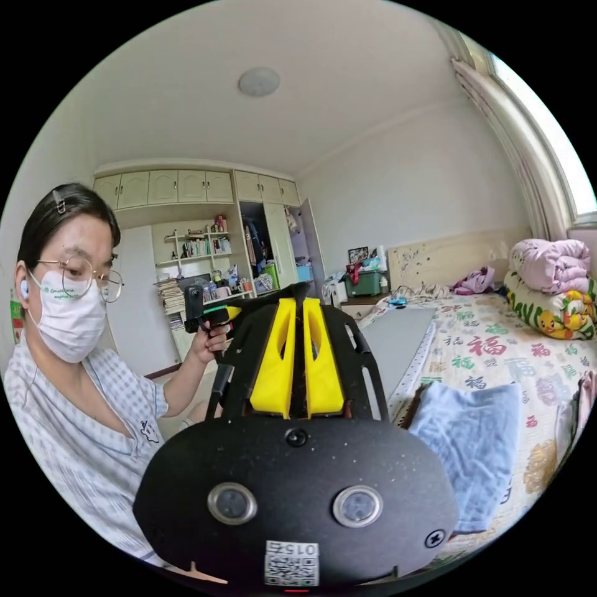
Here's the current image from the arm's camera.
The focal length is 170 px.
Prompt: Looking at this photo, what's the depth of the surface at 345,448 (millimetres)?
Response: 41 millimetres or so.

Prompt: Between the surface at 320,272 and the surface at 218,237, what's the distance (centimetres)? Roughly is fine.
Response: 225 centimetres

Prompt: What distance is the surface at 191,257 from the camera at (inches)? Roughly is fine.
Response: About 110 inches from the camera.

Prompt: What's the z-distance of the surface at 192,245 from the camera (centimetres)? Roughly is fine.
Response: 281 centimetres from the camera.

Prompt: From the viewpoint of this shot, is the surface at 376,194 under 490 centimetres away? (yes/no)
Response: Yes

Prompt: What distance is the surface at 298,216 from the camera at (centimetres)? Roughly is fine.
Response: 376 centimetres, roughly.

